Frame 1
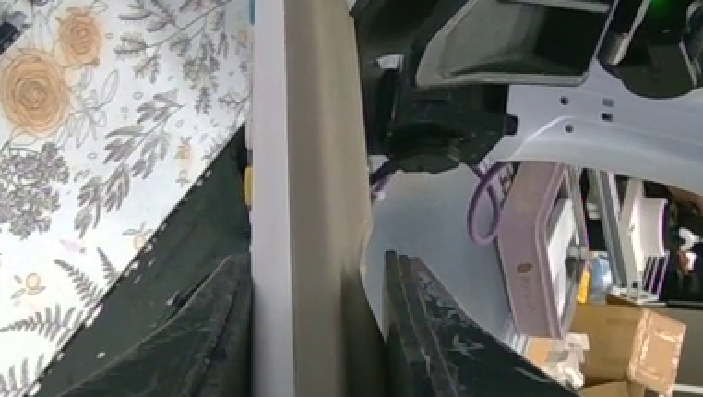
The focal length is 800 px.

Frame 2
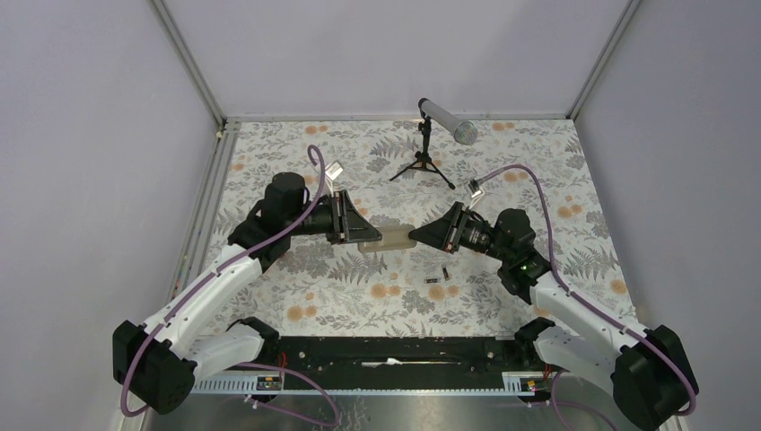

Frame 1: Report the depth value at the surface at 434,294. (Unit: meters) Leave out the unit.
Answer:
0.119
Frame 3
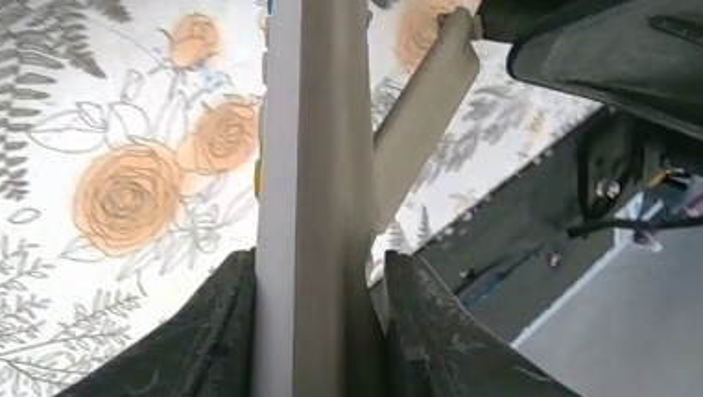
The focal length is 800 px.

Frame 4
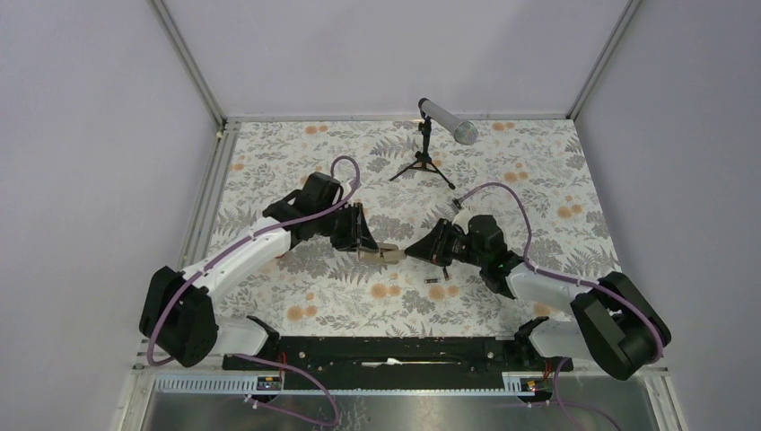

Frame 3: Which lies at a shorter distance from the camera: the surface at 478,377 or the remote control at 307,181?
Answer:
surface at 478,377
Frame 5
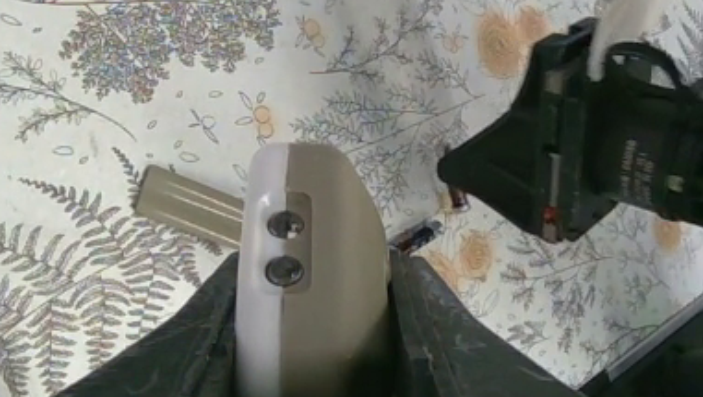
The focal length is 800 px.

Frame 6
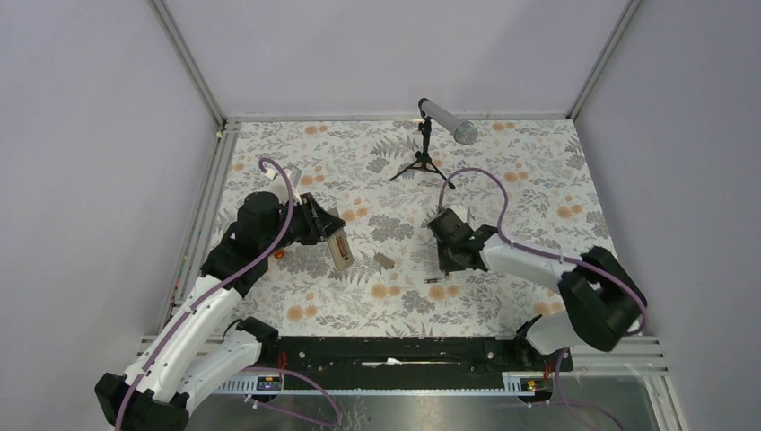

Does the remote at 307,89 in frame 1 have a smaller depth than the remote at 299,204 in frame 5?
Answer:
no
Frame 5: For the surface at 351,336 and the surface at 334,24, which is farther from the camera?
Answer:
surface at 334,24
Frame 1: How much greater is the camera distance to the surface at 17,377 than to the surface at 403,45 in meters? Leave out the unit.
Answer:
0.168
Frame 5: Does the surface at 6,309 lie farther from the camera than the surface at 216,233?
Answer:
no
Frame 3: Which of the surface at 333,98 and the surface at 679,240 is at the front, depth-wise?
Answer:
surface at 333,98
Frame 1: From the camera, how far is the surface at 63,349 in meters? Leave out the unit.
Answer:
0.399
